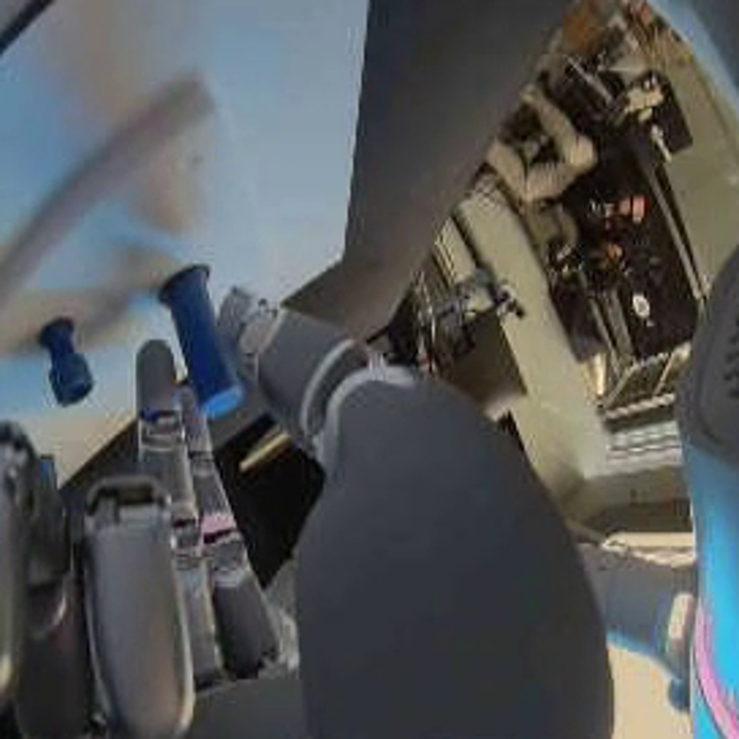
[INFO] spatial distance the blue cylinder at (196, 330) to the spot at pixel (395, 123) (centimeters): 11.4
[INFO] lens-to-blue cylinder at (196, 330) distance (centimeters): 11.8
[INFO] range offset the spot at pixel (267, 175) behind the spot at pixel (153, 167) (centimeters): 4.3
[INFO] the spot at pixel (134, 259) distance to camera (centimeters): 10.0
